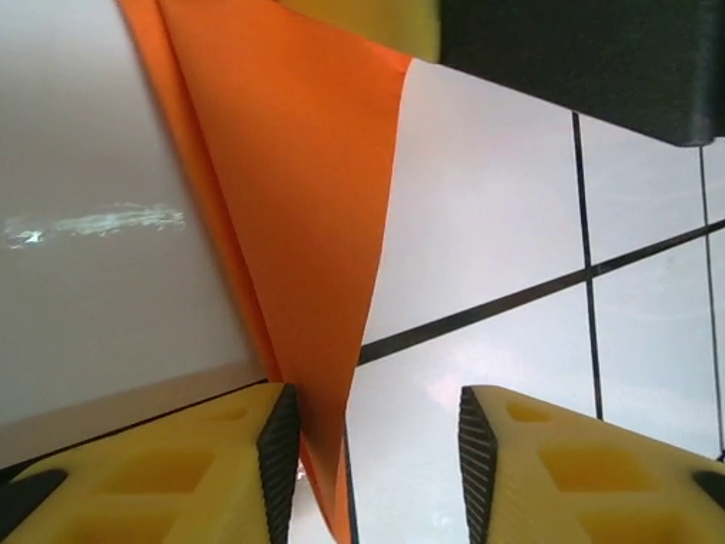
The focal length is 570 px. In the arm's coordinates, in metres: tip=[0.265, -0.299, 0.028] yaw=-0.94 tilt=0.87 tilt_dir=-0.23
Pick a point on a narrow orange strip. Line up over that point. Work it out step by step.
Narrow orange strip: pixel (280, 104)
Going straight down, the gripper lands at: (308, 386)
Gap right in the image ≈ -0.013 m
Gap up in the image ≈ 0.052 m
Image right, in the arm's axes = (cos(yaw), sin(yaw)) = (cos(-0.94), sin(-0.94)) = (0.590, -0.808)
Image up, in the arm's axes = (-sin(yaw), cos(yaw)) = (0.808, 0.590)
Move = gap right · image right + gap up · image up = -0.013 · (0.590, -0.808) + 0.052 · (0.808, 0.590) = (0.034, 0.041) m
New position = tip + move = (0.265, -0.299) + (0.034, 0.041) = (0.299, -0.258) m
Length of the move = √(0.034² + 0.041²) = 0.053 m
Lined up to begin with (within 0.02 m)? 0.053 ≥ 0.02, so no
